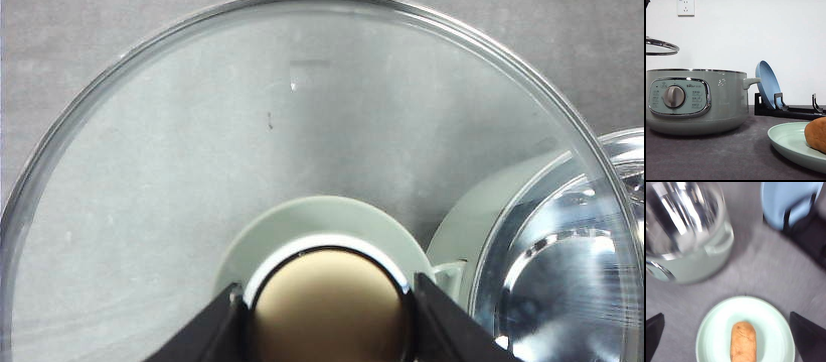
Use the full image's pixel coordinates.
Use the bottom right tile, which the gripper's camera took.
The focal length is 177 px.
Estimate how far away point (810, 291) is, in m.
0.417
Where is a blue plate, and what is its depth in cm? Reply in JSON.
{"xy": [786, 202], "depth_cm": 46.5}
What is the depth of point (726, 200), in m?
0.589
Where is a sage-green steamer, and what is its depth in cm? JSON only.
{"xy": [677, 233], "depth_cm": 49.9}
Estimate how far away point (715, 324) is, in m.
0.401
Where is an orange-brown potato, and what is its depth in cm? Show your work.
Location: (743, 345)
Edge pixels: (730, 345), (756, 345)
Span in pixels = 756 - 730 = 26 px
Actual span ~ 4.9 cm
Depth = focal length * actual span / span in pixels = 177 * 4.9 / 26 = 33.4 cm
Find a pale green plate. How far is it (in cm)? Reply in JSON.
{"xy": [712, 339], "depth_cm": 39.1}
